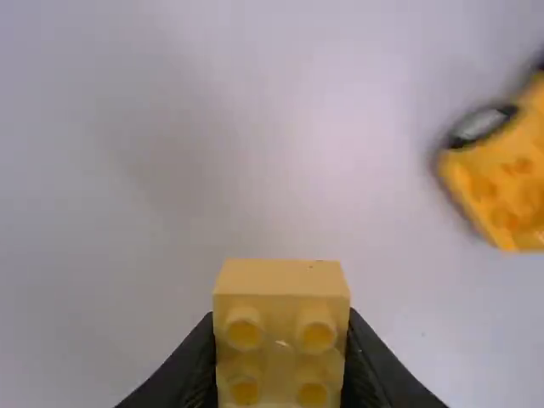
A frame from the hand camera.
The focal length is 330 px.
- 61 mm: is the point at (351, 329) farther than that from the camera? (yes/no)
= Yes.
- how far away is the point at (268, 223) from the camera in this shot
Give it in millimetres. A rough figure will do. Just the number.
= 154
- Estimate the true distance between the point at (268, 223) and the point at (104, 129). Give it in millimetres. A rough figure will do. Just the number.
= 82
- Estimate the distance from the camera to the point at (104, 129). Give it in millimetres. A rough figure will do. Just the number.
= 140
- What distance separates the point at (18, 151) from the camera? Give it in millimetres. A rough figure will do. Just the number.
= 140
